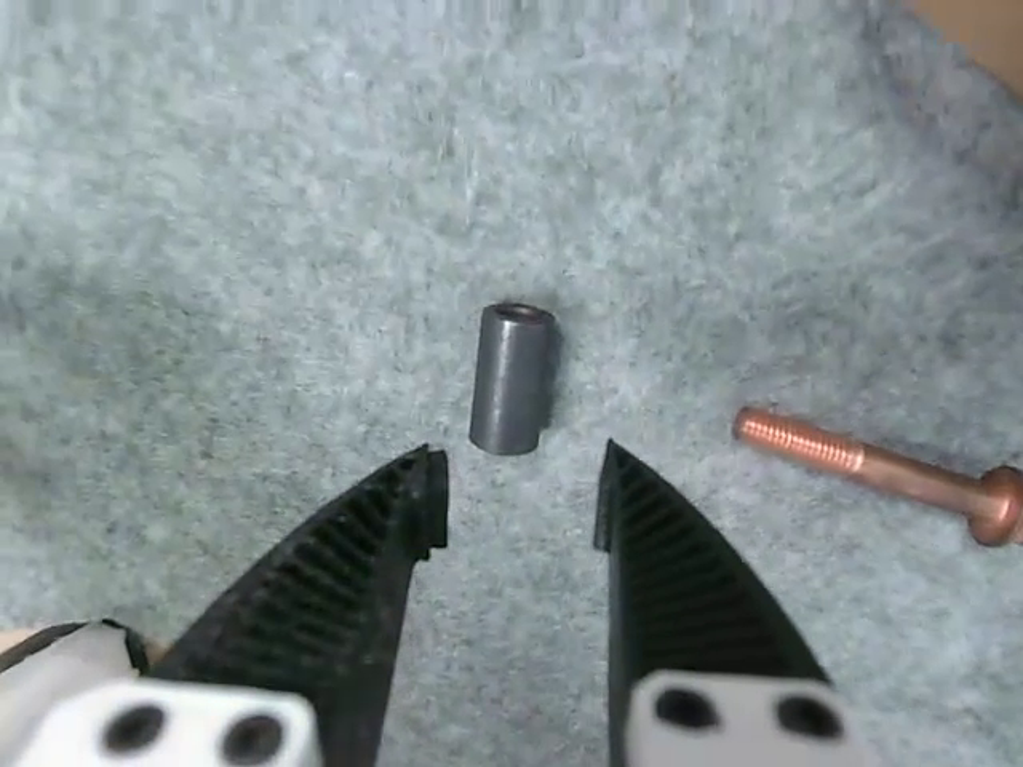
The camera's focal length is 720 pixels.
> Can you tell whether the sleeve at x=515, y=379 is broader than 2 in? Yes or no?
no
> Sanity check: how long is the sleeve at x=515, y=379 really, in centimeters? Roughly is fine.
About 4 cm, I think.
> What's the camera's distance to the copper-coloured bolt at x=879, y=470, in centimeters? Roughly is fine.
17 cm or so.
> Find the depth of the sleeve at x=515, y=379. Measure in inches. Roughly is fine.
7 in, roughly.
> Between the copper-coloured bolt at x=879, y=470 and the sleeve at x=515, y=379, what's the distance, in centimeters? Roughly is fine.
I get 9 cm.
